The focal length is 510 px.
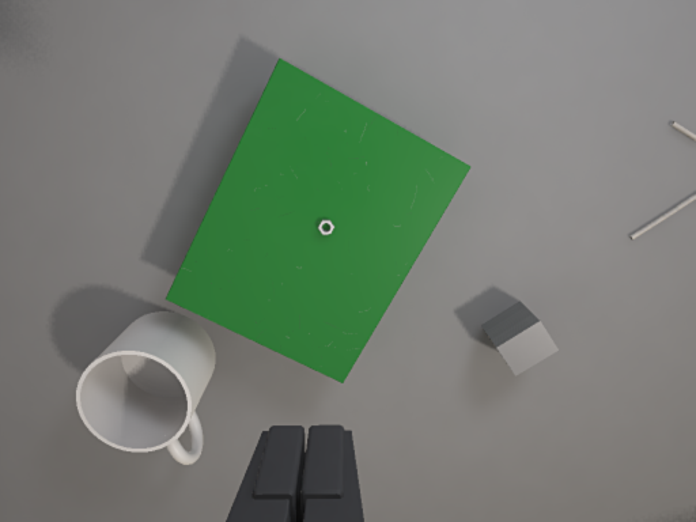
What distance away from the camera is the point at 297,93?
345 millimetres

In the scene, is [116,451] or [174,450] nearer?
[174,450]

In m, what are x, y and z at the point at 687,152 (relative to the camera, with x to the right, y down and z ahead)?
(0.275, -0.088, 0.415)

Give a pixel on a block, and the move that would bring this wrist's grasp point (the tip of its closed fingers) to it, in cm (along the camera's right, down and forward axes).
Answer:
[519,337], offset (14.5, 1.7, 29.5)

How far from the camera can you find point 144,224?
0.421 meters

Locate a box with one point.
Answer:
(282, 208)

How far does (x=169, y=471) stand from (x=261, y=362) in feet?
0.475

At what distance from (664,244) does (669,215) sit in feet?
0.084

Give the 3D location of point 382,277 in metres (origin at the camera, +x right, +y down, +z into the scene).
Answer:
(0.026, 0.013, 0.381)

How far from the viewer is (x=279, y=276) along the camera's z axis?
37.9 centimetres

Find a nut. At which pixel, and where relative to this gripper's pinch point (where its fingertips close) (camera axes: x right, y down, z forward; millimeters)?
(328, 230), offset (-6, -66, 260)

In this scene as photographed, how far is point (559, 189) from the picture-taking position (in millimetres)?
421

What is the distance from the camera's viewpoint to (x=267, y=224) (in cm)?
36.8

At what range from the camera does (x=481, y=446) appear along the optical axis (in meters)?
0.484

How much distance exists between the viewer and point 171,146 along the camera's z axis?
15.93 inches

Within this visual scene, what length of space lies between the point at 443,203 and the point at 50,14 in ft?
1.053

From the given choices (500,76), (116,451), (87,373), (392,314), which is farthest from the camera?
(116,451)

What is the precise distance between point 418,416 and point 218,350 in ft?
0.631

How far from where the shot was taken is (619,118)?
0.407 metres

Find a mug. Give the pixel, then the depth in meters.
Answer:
(147, 389), 0.456 meters

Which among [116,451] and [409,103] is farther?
[116,451]
